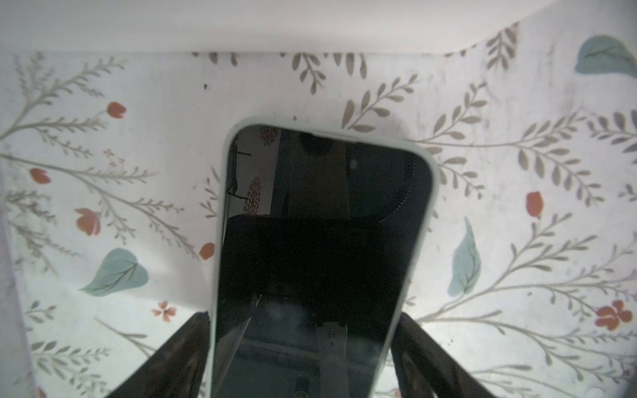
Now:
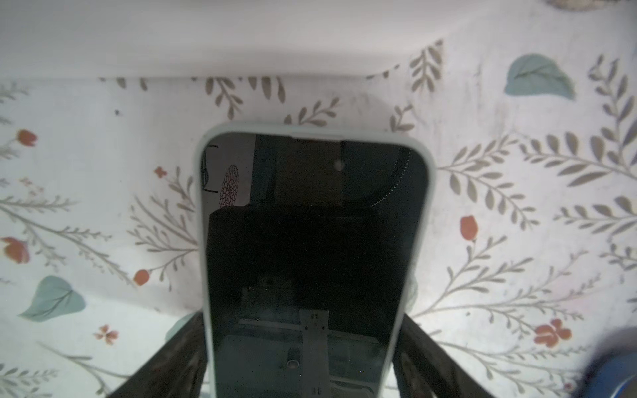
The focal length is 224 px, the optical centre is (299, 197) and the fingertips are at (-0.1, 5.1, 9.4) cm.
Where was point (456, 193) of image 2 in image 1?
[523, 168]
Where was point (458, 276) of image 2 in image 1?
[521, 253]
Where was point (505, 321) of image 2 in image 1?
[567, 302]
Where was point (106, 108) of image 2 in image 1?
[195, 82]
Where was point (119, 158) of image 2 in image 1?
[202, 130]
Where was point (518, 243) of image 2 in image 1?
[582, 220]
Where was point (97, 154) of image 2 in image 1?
[181, 126]
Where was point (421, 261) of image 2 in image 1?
[486, 237]
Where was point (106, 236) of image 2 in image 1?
[178, 208]
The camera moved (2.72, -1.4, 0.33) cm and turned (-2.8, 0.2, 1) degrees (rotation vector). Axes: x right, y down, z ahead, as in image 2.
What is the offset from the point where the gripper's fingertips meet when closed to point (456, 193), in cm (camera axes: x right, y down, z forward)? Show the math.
Same point in image 1: (523, 168)
Lens distortion: small
Without the rotation = (523, 168) rotated by (2.8, -0.2, -1) degrees = (523, 153)
Shift in x = 523 - 456 = 67 px
Pixels from centre = 523 - 299 = 224 px
Depth = (focal length × move right - pixels from centre × move ahead) / shift = (224 × 2.72 - 224 × 0.33) / 67 = (609.28 - 73.92) / 67 = 535.36 / 67 = 8.0 cm
Right of the camera = (x - centre x) × depth / focal length = (456 - 299) × 8.0 / 224 = 5.6 cm
Down from the camera = (y - centre y) × depth / focal length = (193 - 197) × 8.0 / 224 = -0.1 cm
Offset = (right, down, depth) - fingertips = (5.6, -0.1, 8.0) - (-0.1, 5.1, 9.4) = (5.7, -5.2, -1.4) cm
If I closed now, would that point be between the fingertips? no
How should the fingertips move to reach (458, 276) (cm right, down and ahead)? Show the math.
Same point in image 1: (521, 253)
Lens distortion: small
Without the rotation = (521, 253) rotated by (2.8, -0.2, -1) degrees = (518, 238)
Shift in x = 518 - 458 = 60 px
Pixels from centre = 518 - 299 = 219 px
Depth = (focal length × move right - pixels from centre × move ahead) / shift = (224 × 2.72 - 219 × 0.33) / 60 = (609.28 - 72.27) / 60 = 537.01 / 60 = 9.0 cm
Right of the camera ≈ 6.4 cm
Down from the camera ≈ 3.0 cm
Offset = (right, down, depth) - fingertips = (6.4, 3.0, 9.0) - (-0.1, 5.1, 9.4) = (6.5, -2.1, -0.4) cm
If I closed now, would that point be between the fingertips? no
